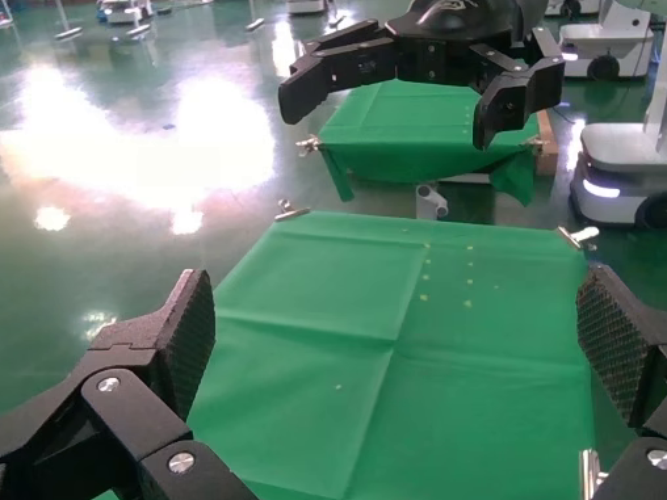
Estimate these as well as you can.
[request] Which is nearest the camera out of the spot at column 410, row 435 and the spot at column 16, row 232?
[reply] spot at column 410, row 435
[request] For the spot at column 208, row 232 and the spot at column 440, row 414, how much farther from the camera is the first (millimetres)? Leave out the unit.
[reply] 1676
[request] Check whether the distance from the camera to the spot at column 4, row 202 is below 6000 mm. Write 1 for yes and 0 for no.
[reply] 1
